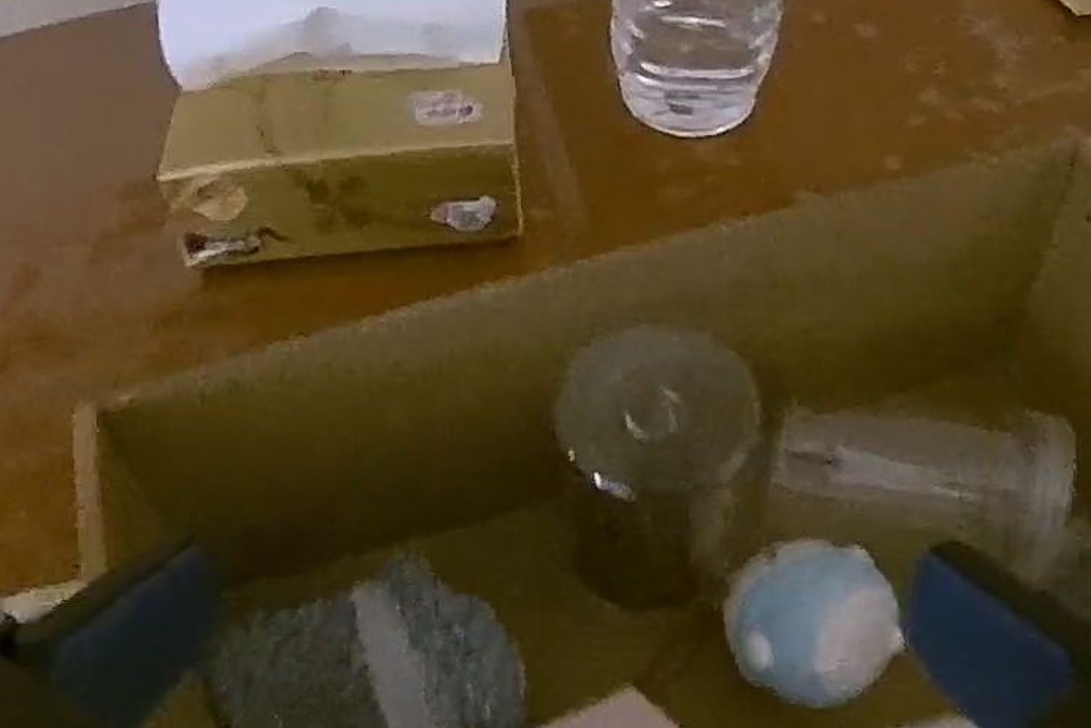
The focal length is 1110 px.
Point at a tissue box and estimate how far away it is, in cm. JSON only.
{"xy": [290, 159], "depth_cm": 37.9}
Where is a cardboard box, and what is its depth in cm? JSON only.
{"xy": [1016, 280], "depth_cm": 33.3}
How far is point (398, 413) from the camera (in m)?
0.280
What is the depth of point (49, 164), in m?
0.464
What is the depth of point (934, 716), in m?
0.288
